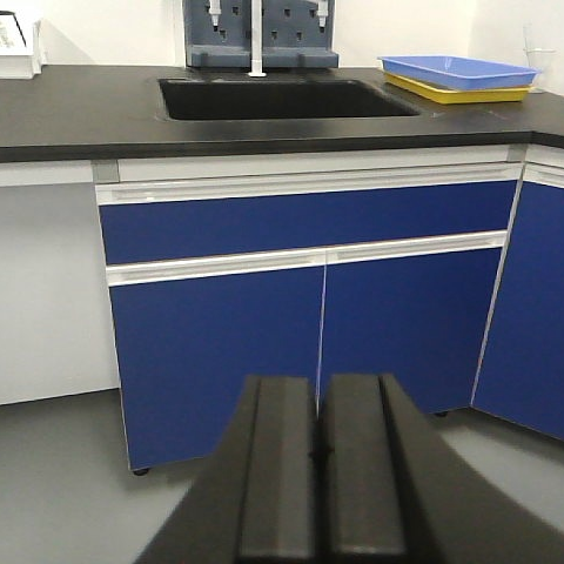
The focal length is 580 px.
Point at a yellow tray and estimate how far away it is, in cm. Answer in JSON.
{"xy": [495, 94], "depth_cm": 129.3}
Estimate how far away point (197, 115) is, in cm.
141.7
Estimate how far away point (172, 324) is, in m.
1.074
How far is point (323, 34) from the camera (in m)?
1.601
